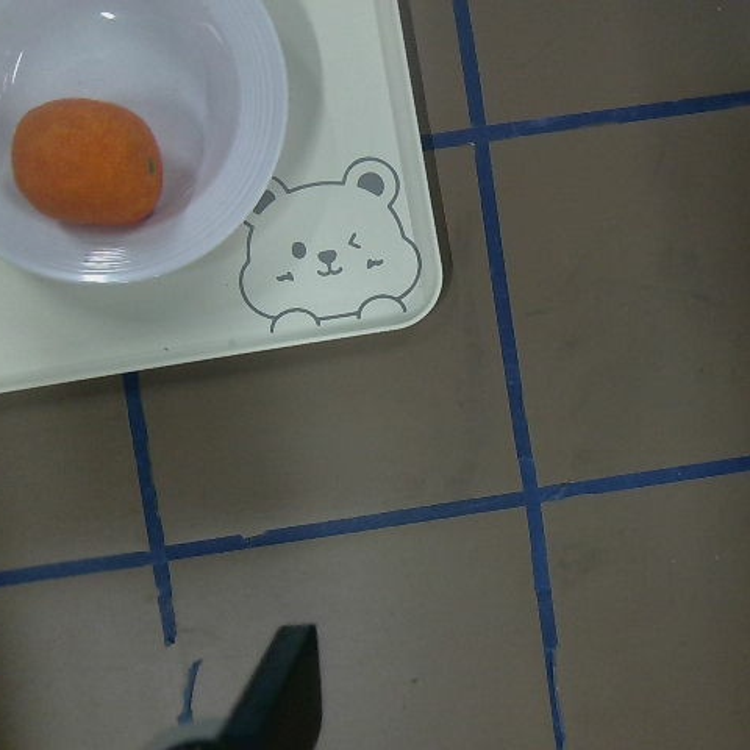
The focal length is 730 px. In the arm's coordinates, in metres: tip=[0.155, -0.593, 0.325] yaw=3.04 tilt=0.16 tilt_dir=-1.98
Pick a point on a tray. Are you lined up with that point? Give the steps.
Tray: pixel (333, 258)
Spot straight below the gripper: (479, 482)
Offset right in the image ≈ -0.090 m
Offset up in the image ≈ 0.148 m
Image right, in the arm's axes = (cos(yaw), sin(yaw)) = (cos(3.04), sin(3.04)) = (-0.995, 0.101)
Image up, in the arm's axes = (-sin(yaw), cos(yaw)) = (-0.101, -0.995)
Move = offset right × image right + offset up × image up = -0.090 × (-0.995, 0.101) + 0.148 × (-0.101, -0.995) = (0.075, -0.156) m
New position = tip + move = (0.155, -0.593) + (0.075, -0.156) = (0.230, -0.749) m
Length of the move = √(0.075² + (-0.156)²) = 0.173 m
Lined up (within 0.02 m)? 0.173 ≥ 0.02, so no
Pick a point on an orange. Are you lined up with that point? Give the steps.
Orange: pixel (88, 160)
Spot straight below the gripper: (479, 482)
Offset right in the image ≈ -0.211 m
Offset up in the image ≈ 0.189 m
Image right, in the arm's axes = (cos(yaw), sin(yaw)) = (cos(3.04), sin(3.04)) = (-0.995, 0.101)
Image up, in the arm's axes = (-sin(yaw), cos(yaw)) = (-0.101, -0.995)
Move = offset right × image right + offset up × image up = -0.211 × (-0.995, 0.101) + 0.189 × (-0.101, -0.995) = (0.191, -0.209) m
New position = tip + move = (0.155, -0.593) + (0.191, -0.209) = (0.346, -0.802) m
Length of the move = √(0.191² + (-0.209)²) = 0.283 m
Lined up (within 0.02 m)? 0.283 ≥ 0.02, so no
